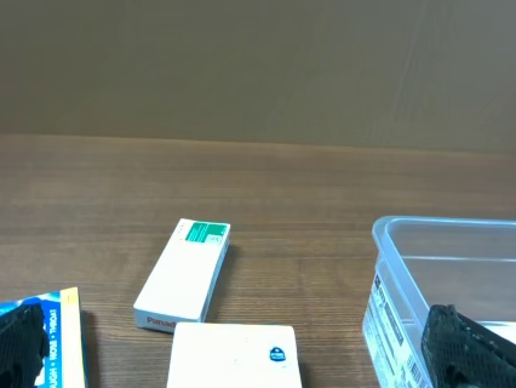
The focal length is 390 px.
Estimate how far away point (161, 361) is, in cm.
27.6
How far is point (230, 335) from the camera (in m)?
0.257
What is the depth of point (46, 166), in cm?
52.0
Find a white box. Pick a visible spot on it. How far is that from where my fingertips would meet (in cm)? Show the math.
Where the fingertips would meet: at (233, 324), depth ≈ 9.5 cm
White box: at (176, 295), depth ≈ 30.0 cm
Forward = object depth - fingertip depth = 30.0 - 9.5 = 20.5 cm
Right of the fingertips ≈ -4.5 cm
Down from the fingertips ≈ 5.0 cm
Total distance = √(forward² + right² + down²) = √(20.5² + (-4.5)² + 5.0²) = 21.6 cm
